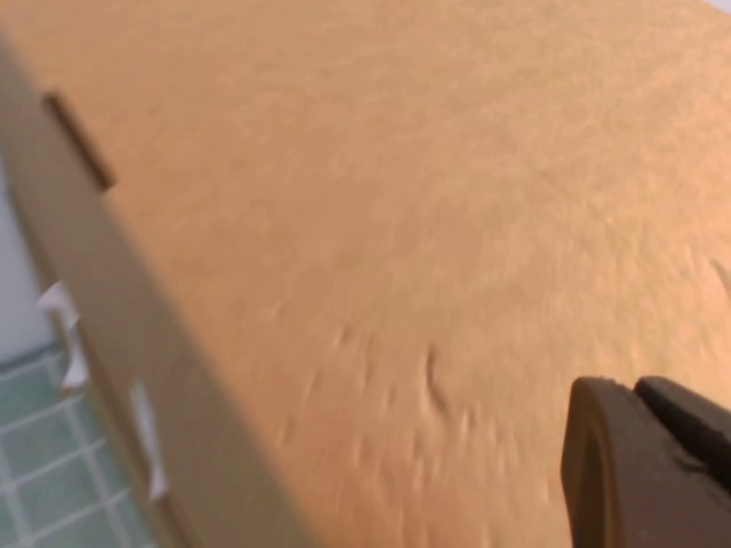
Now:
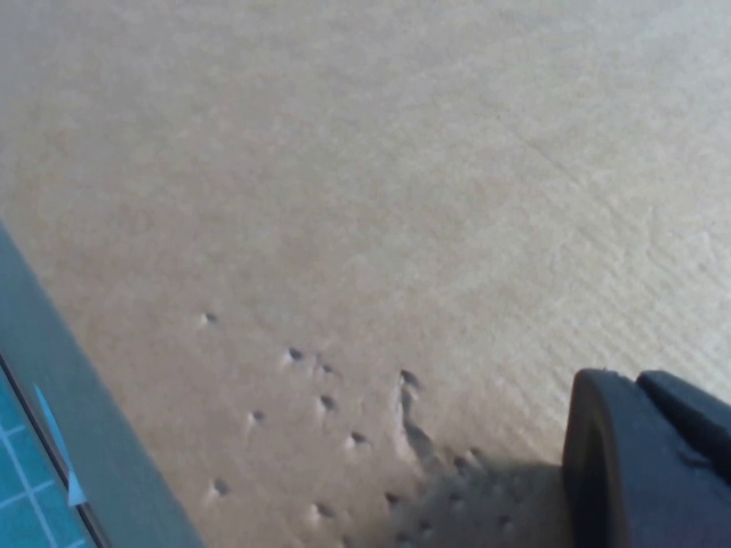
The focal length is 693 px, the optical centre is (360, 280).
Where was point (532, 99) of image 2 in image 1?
[544, 139]
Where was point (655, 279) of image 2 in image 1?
[640, 280]
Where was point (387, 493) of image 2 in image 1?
[417, 430]
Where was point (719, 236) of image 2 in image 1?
[699, 248]
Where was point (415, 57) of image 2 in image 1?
[446, 107]
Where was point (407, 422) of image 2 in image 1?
[433, 381]
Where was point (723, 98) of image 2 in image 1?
[712, 137]
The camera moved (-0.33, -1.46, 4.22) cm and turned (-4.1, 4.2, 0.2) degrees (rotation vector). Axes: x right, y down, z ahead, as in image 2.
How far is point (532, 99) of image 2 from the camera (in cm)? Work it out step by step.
Same point in image 1: (544, 139)
Lens distortion: small
With the camera's turn undone = (544, 139) rotated by (4.1, -4.2, -0.2) degrees = (493, 89)
Shift in x = 493 - 532 = -39 px
Pixels from centre = 493 - 360 = 133 px
Depth = (focal length * move right - pixels from centre * move ahead) / shift = (693 * (-0.33) - 133 * 4.22) / (-39) = (-228.69 - 561.26) / (-39) = -789.95 / (-39) = 20.3 cm
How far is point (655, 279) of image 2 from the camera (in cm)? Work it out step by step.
Same point in image 1: (640, 280)
Lens distortion: small
With the camera's turn undone = (640, 280) rotated by (4.1, -4.2, -0.2) degrees = (583, 230)
Shift in x = 583 - 655 = -72 px
Pixels from centre = 583 - 360 = 223 px
Depth = (focal length * move right - pixels from centre * move ahead) / shift = (693 * (-0.33) - 223 * 4.22) / (-72) = (-228.69 - 941.06) / (-72) = -1169.75 / (-72) = 16.2 cm
